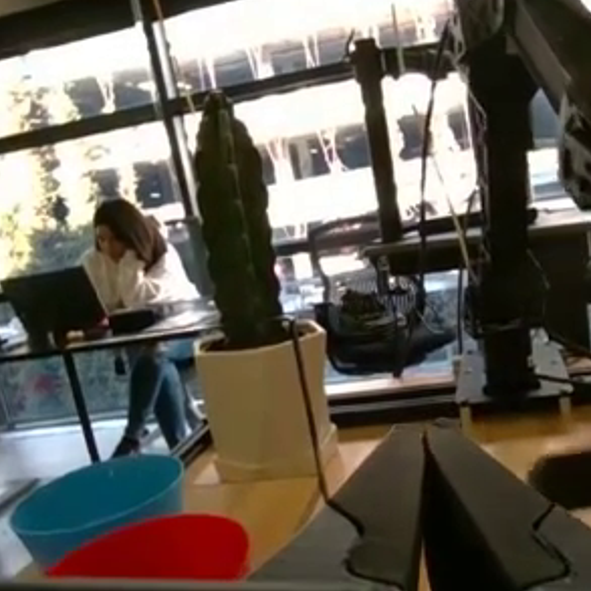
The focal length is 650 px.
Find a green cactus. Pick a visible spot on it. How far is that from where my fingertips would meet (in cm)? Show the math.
Where the fingertips would meet: pixel (421, 453), depth ≈ 11.0 cm
Green cactus: pixel (226, 160), depth ≈ 58.8 cm
Ahead = object depth − fingertip depth = 58.8 − 11.0 = 47.8 cm
Right of the fingertips ≈ -13.1 cm
Down from the fingertips ≈ -18.1 cm
Distance = √(ahead² + right² + down²) = √(47.8² + (-13.1)² + (-18.1)²) = 52.8 cm
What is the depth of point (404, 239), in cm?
133.1
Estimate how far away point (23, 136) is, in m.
3.313
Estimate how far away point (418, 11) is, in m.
3.028
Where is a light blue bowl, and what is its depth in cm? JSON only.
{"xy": [120, 493], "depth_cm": 50.0}
